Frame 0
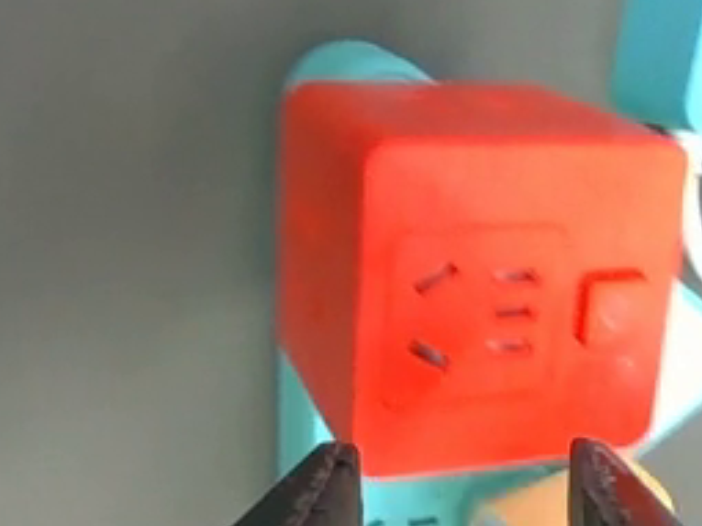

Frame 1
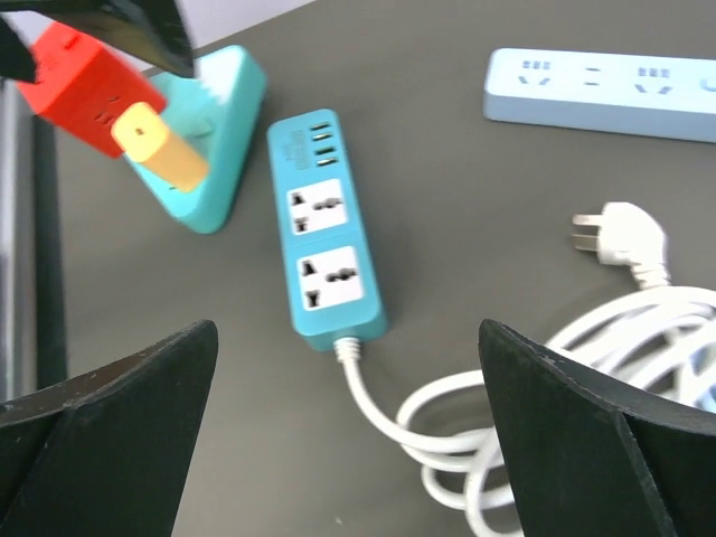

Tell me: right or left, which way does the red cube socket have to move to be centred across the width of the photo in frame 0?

left

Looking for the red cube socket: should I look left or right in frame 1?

left

